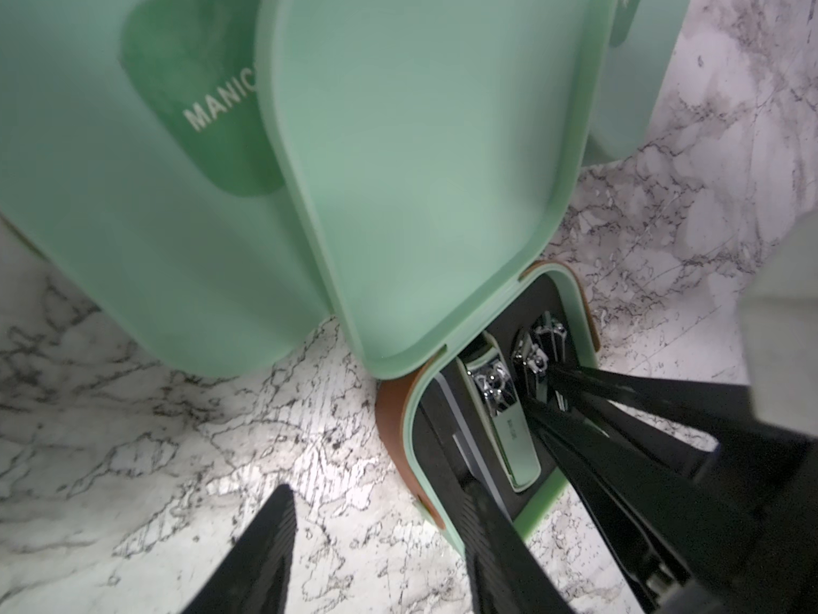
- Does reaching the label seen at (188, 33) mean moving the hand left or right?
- Pretty sure it's left.
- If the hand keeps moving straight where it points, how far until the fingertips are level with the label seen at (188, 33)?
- I'd say 1.0 in.
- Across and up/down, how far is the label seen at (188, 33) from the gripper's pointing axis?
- It's 1.4 in to the left and 3.9 in up in the gripper's frame.
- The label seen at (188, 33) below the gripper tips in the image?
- No.
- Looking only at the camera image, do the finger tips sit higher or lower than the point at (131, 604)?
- In the camera image, the finger tips appear higher than the point at (131, 604).
